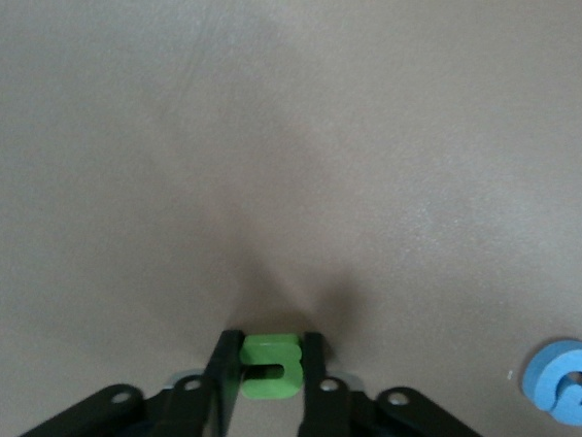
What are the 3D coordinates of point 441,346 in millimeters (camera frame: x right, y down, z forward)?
(58, 50, 153)

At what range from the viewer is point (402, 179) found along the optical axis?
0.143 metres

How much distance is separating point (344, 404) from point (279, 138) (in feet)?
0.287

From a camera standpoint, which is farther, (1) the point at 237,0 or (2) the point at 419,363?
(2) the point at 419,363

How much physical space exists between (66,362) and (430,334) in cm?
14.3

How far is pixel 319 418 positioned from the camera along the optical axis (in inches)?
3.78

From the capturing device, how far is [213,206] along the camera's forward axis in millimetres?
146

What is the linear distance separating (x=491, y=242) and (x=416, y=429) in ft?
0.254

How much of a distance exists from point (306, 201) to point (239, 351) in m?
0.062

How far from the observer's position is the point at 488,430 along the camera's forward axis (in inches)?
6.24

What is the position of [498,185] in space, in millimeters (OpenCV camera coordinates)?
(74, -12, 142)

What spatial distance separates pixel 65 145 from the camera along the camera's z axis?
0.471 ft

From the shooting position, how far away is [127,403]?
0.107 meters

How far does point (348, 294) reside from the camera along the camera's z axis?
15.0 centimetres

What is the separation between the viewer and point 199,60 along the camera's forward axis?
13.8 centimetres

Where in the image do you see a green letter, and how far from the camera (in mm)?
[271, 365], 153 mm
